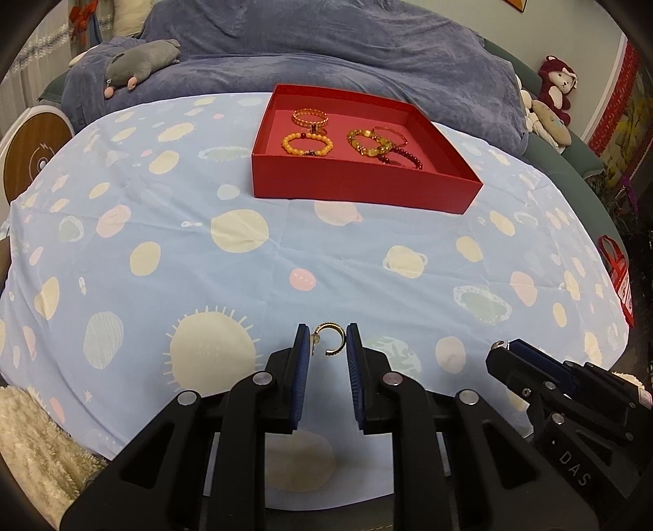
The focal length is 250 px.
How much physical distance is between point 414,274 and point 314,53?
1232 mm

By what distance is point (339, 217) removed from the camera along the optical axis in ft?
0.754

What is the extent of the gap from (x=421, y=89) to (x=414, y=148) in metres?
0.778

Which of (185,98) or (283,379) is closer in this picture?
(283,379)

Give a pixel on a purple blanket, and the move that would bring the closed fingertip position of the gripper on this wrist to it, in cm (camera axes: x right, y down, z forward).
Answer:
(327, 49), offset (0.1, -106.8, 74.4)

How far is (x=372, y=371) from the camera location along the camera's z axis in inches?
3.35

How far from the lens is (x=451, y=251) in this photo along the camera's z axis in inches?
9.09

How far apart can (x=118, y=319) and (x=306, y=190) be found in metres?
0.200

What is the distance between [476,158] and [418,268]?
346mm

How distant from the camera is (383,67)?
92.8 centimetres

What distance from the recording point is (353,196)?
9.38 inches

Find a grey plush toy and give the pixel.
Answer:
[143,65]

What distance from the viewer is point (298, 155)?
0.643 feet

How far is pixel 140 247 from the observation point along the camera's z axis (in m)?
0.178

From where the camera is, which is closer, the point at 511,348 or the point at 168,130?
the point at 511,348

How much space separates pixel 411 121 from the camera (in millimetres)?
376

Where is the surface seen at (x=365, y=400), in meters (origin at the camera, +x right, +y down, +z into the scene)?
(0.012, 0.044, 0.072)

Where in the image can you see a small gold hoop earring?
[333,339]

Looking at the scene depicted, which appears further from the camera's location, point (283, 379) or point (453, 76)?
point (453, 76)

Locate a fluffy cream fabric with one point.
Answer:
(36,445)

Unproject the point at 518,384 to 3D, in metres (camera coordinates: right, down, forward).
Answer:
(0.102, 0.064, 0.093)

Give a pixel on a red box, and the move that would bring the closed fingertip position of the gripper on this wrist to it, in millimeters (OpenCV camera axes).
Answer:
(359, 188), offset (32, -108, 100)
